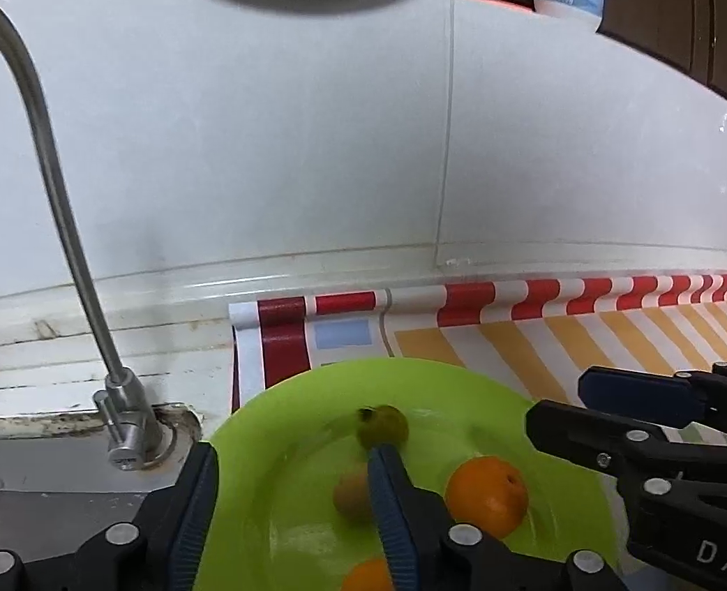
viewer distance to the spot at (303, 148)	10 inches
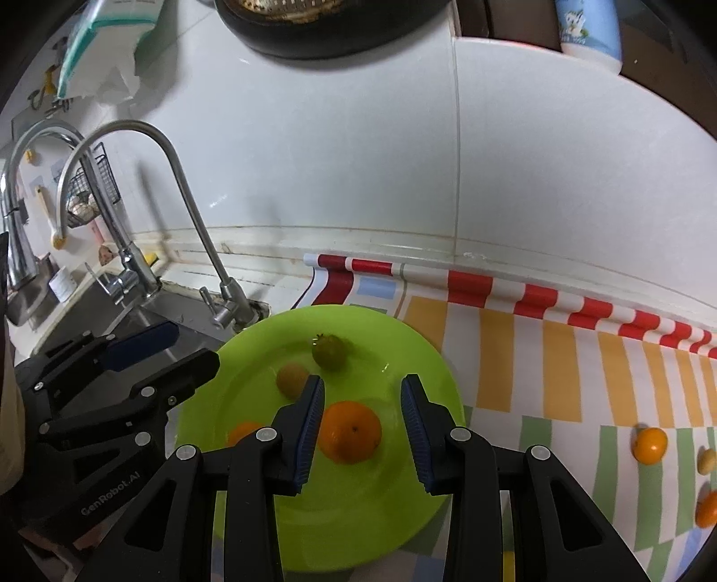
viewer distance to the spot at (418, 408)	4 inches
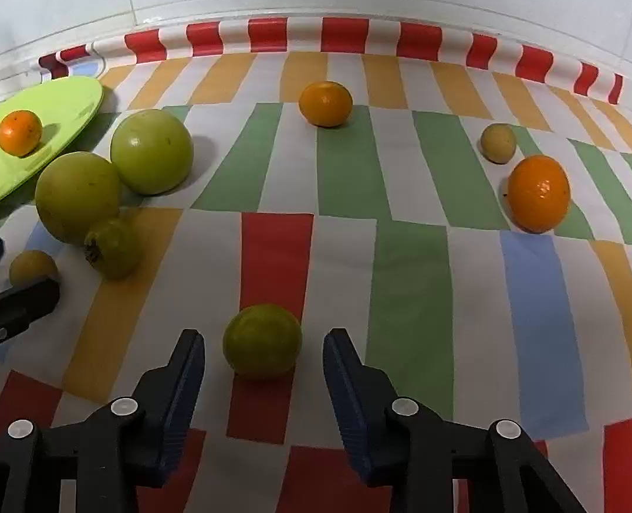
viewer distance to the spot at (541, 340)	6 inches
